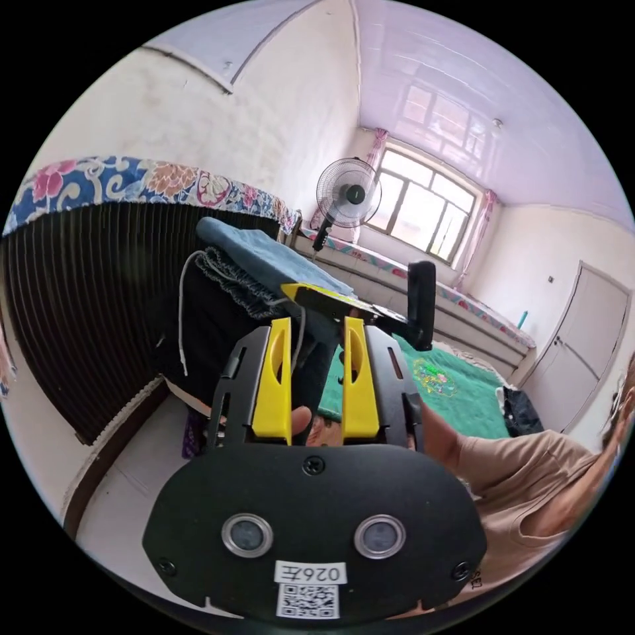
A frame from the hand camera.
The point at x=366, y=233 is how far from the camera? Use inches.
148.3 inches

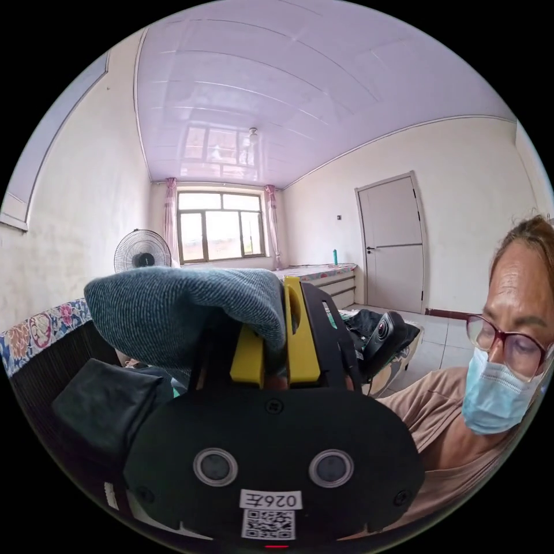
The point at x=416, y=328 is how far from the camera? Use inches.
36.2 inches

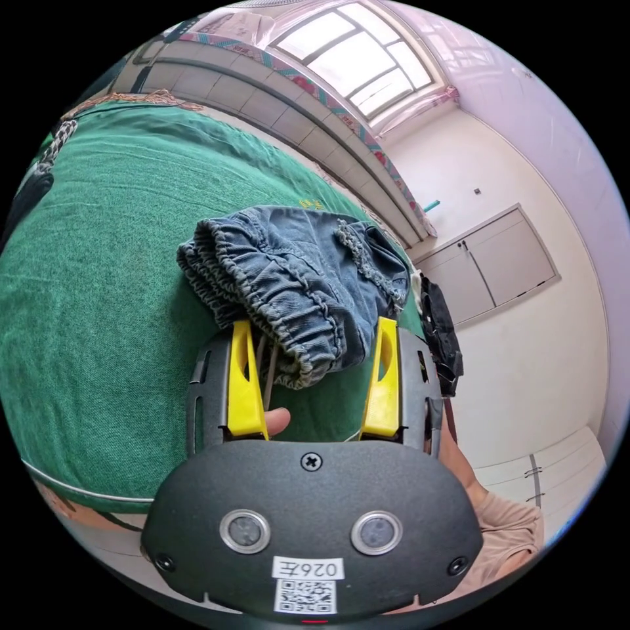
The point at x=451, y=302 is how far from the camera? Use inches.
95.5 inches

